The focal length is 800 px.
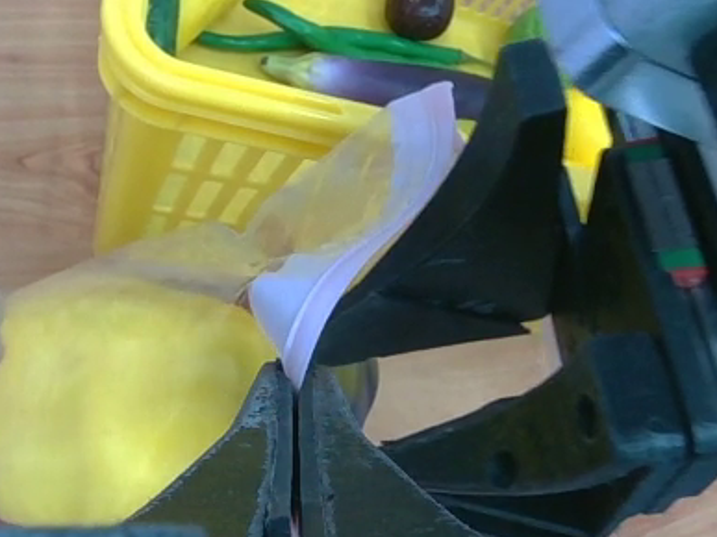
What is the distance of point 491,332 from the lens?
23.3 cm

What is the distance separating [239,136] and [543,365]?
0.372 m

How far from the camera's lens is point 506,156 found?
166 mm

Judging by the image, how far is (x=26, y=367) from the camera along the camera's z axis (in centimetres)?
20.5

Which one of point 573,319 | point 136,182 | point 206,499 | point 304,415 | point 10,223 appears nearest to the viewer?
point 206,499

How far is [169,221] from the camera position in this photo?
36.1 cm

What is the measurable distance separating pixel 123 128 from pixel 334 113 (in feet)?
0.280

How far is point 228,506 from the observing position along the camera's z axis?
0.082m

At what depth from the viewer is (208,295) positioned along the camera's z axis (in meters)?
0.226

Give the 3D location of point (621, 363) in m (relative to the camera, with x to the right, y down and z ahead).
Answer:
(0.044, 0.016, 0.139)

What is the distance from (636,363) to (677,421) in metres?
0.011

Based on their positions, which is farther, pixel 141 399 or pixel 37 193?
pixel 37 193

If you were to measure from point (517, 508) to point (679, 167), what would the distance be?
0.288 ft

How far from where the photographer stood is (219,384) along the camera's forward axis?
0.212 meters

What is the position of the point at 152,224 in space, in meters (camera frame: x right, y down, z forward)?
(-0.096, -0.020, 0.365)

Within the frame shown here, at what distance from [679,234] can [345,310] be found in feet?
0.297

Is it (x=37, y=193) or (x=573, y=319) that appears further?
(x=37, y=193)

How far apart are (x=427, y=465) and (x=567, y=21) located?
0.360 ft

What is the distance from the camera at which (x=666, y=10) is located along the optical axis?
97 millimetres

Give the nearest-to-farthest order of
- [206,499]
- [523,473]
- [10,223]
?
[206,499], [523,473], [10,223]

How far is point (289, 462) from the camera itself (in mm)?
102

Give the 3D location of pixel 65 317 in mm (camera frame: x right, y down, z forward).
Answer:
(-80, 13, 212)

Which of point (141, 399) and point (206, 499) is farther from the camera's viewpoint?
point (141, 399)
